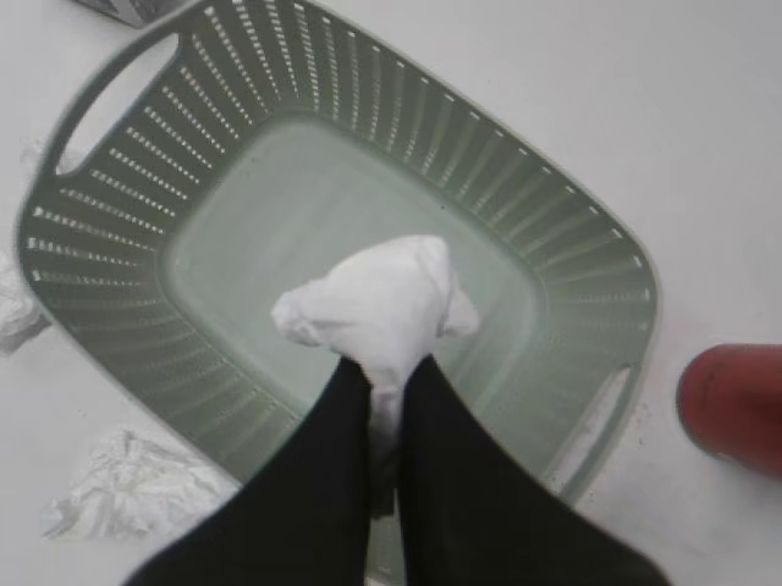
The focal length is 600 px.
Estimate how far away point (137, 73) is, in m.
0.32
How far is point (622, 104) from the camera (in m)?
0.31
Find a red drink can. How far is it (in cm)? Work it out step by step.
Pixel: (733, 403)
Edges: (728, 344), (728, 458)
Apparent span = 458 - 344 = 114 px
Actual span ≈ 4.9 cm
Depth = focal length * actual span / apparent span = 600 * 4.9 / 114 = 25.8 cm
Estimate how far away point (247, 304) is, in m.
0.29
